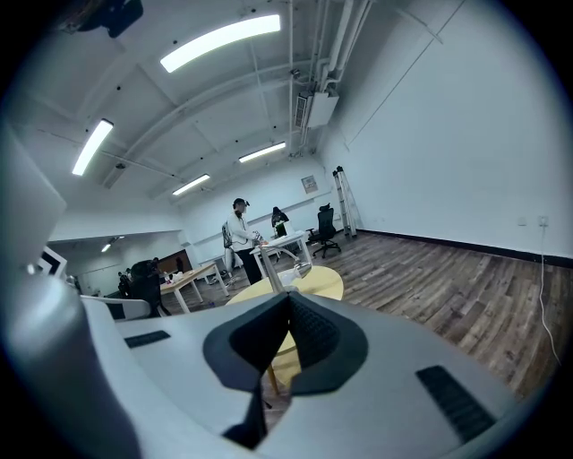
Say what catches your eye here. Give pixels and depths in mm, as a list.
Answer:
- lamp (303,268): 493 mm

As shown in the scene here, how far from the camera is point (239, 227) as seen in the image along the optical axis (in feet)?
6.71

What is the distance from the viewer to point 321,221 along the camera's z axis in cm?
320.1

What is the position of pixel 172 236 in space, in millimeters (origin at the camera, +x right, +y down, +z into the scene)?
(-4675, 412, 4512)

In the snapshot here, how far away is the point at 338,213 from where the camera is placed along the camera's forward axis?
437.7cm

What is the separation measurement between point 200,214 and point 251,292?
5165 mm

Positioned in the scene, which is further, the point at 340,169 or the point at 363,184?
the point at 340,169

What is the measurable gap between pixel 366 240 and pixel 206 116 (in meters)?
4.29

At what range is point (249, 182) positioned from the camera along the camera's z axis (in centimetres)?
460.8

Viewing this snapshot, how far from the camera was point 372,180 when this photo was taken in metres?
2.36

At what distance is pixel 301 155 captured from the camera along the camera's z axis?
448.9cm

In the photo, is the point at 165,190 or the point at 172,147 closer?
the point at 172,147

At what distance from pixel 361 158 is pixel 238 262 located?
4945 millimetres

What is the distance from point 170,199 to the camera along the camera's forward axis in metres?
4.11

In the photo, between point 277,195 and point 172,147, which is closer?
point 172,147

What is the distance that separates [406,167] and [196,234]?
20.697 feet

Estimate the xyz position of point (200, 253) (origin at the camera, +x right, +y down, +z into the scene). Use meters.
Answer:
(-3.471, 1.081, 4.780)

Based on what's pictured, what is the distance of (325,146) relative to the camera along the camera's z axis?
3672mm
